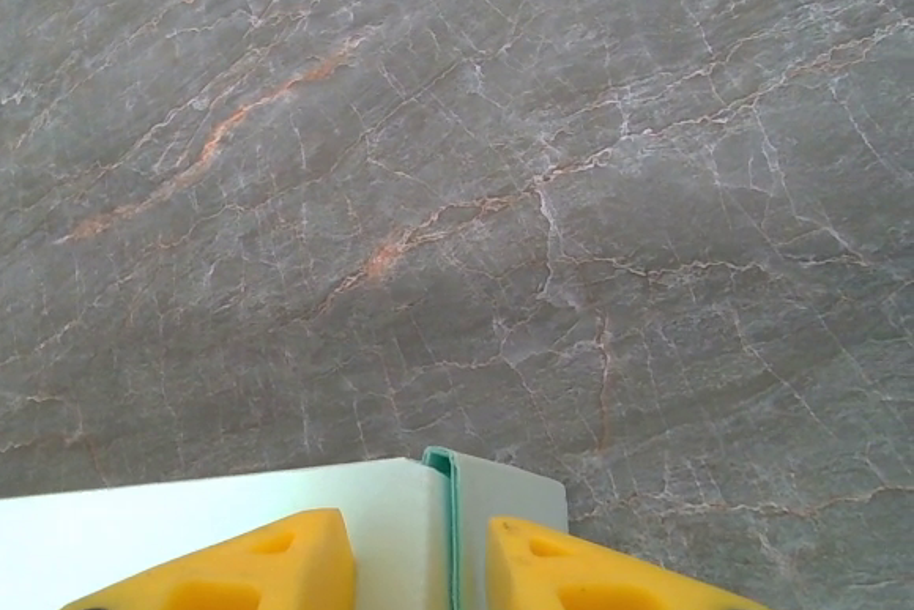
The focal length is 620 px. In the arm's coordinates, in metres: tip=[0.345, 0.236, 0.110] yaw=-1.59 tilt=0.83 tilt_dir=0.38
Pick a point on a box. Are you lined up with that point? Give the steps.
Box: pixel (144, 531)
Spot straight below the gripper: (418, 545)
Gap right in the picture ~ -0.054 m
Gap up in the picture ~ 0.002 m
Picture right, in the arm's axes = (cos(yaw), sin(yaw)) = (cos(-1.59), sin(-1.59)) = (-0.019, -1.000)
Picture up, in the arm's axes = (-sin(yaw), cos(yaw)) = (1.000, -0.019)
Move = gap right * picture right + gap up * picture up = -0.054 * (-0.019, -1.000) + 0.002 * (1.000, -0.019) = (0.003, 0.054) m
Target = tip + move = (0.345, 0.236) + (0.003, 0.054) = (0.348, 0.290) m
Length of the move = sqrt(0.003**2 + 0.054**2) = 0.054 m
Lined up (within 0.02 m)? 0.054 >= 0.02, so no
